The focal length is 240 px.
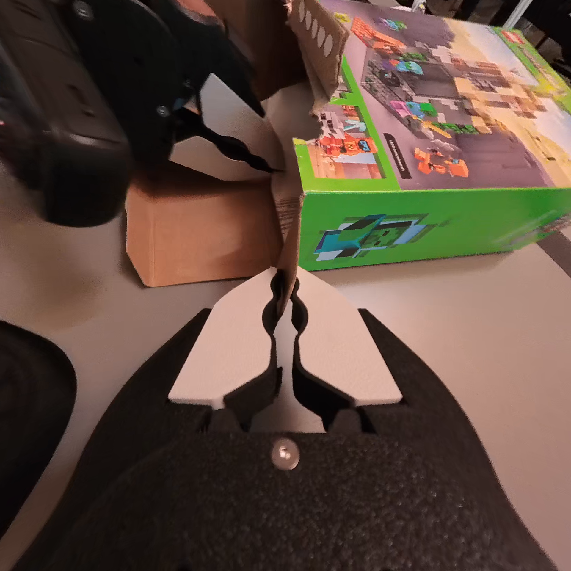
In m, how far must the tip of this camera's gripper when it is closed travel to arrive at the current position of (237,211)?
0.094

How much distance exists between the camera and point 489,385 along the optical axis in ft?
0.633

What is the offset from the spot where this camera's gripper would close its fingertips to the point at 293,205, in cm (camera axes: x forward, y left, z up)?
(4.5, -0.6, 5.5)

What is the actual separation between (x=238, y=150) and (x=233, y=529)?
207mm

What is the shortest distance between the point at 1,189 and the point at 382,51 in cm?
29.4

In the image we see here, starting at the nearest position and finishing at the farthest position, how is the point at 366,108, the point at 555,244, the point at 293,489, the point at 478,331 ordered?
the point at 293,489 < the point at 366,108 < the point at 478,331 < the point at 555,244

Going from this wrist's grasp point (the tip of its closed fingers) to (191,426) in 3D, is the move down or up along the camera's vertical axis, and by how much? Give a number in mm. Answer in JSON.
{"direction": "down", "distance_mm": 43}

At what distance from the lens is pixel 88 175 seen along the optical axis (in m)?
0.071

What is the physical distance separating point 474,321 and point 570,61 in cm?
190.3

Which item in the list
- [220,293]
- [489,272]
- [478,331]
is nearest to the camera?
[220,293]

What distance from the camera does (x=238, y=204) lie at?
8.28 inches

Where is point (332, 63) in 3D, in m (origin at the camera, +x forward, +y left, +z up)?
(0.119, -0.023, 0.110)

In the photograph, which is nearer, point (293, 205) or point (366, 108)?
point (366, 108)

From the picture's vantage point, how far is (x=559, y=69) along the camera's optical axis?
4.550ft

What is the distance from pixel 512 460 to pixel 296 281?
0.216m

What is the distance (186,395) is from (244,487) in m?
0.029

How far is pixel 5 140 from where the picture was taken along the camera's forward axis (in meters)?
0.066

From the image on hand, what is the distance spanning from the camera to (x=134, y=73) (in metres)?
0.117

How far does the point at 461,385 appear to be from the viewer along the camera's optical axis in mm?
189

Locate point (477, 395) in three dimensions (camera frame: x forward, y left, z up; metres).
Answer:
(0.188, -0.151, -0.086)

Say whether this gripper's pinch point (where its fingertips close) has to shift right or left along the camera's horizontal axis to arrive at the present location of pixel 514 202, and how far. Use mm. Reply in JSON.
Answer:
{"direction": "right", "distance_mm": 140}

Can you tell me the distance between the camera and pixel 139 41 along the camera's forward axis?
108 mm

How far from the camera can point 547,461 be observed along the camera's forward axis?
0.179m

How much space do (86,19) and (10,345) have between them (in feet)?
0.536

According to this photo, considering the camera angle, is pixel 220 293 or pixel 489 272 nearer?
pixel 220 293

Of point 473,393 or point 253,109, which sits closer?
point 253,109

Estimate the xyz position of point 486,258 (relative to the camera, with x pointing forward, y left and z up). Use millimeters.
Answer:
(242, -203, 27)
